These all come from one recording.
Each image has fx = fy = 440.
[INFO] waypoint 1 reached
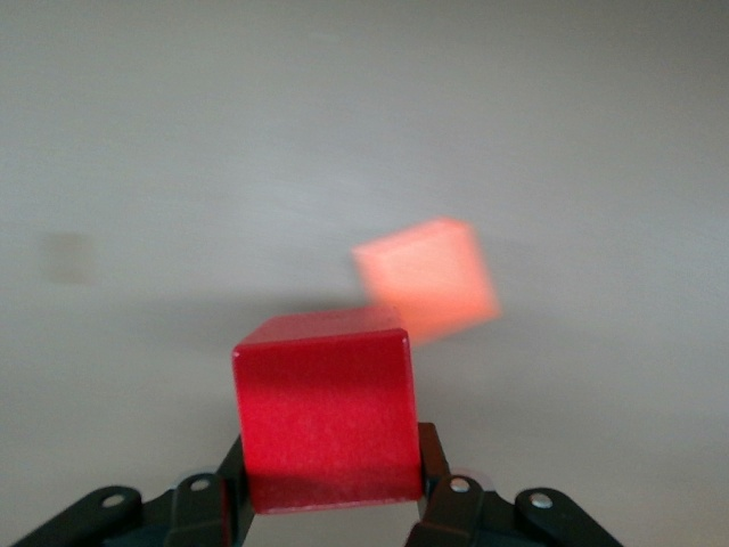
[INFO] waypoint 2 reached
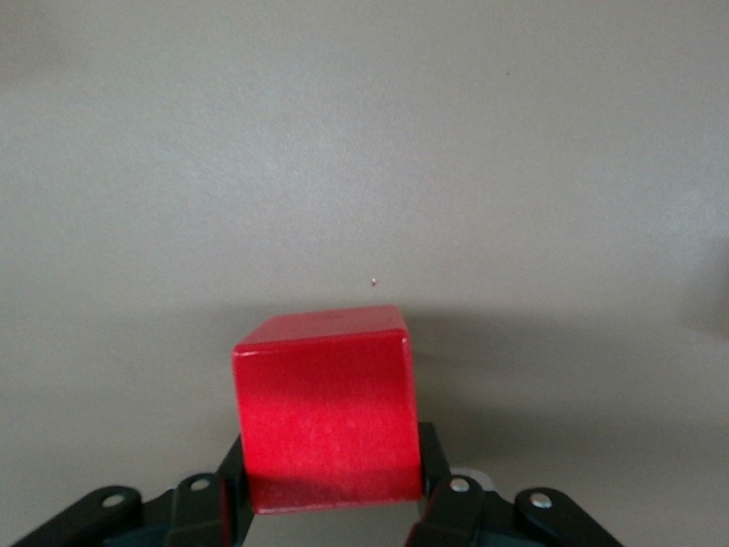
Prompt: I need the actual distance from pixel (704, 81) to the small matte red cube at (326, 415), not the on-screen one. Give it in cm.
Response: 26.2 centimetres

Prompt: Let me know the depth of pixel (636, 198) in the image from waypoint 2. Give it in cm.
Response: 23.6 centimetres

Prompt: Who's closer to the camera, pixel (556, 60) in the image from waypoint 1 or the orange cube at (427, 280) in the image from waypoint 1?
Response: the orange cube at (427, 280) in the image from waypoint 1

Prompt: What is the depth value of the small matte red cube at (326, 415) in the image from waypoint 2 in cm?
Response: 12.4 centimetres

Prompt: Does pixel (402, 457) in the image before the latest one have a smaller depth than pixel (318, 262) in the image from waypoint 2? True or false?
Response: true

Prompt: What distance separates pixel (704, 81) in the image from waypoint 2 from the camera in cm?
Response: 23.3 centimetres

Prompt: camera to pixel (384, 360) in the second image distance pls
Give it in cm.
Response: 12.4 centimetres

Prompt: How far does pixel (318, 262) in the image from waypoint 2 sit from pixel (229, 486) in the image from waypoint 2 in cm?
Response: 12.9 centimetres

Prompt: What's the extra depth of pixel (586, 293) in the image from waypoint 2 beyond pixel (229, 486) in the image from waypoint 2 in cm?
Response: 11.7 centimetres

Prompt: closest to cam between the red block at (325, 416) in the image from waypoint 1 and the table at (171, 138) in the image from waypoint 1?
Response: the red block

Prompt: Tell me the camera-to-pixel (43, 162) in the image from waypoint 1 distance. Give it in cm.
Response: 24.3 centimetres

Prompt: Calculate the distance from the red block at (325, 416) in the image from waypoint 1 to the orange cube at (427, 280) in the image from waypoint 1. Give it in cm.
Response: 10.4 centimetres

